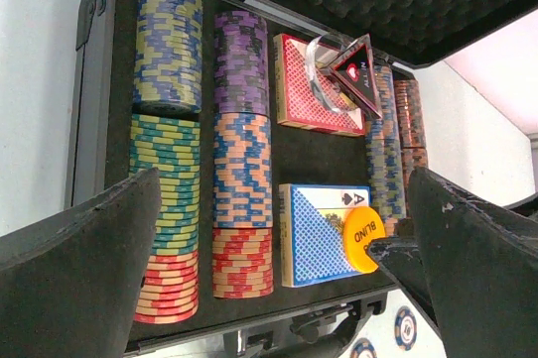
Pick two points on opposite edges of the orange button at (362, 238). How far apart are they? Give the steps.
Real span ≈ 4.7 cm
Endpoints: (355, 267), (370, 208)
Span in the image = √((370 − 355)² + (267 − 208)²) = 61 px
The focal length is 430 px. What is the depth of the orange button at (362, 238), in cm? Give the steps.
Depth = focal length × real span ÷ span in the image = 430 × 4.7 ÷ 61 = 33.1 cm
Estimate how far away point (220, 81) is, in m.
0.259
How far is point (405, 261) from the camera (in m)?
0.265
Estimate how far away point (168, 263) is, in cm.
20.5
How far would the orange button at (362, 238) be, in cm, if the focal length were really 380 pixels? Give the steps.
Depth = focal length × real span ÷ span in the image = 380 × 4.7 ÷ 61 = 29.3 cm
